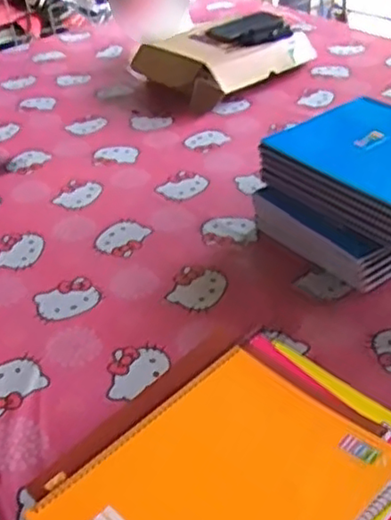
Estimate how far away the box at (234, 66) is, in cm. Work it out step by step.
Opposite edges: (153, 83), (305, 33)
True size ≈ 33.0 cm
Size in pixels = √((305 − 153)² + (83 − 33)²) = 160 px
Focal length ≈ 640 px
Depth = focal length × true size / size in pixels = 640 × 33.0 / 160 = 132.0 cm
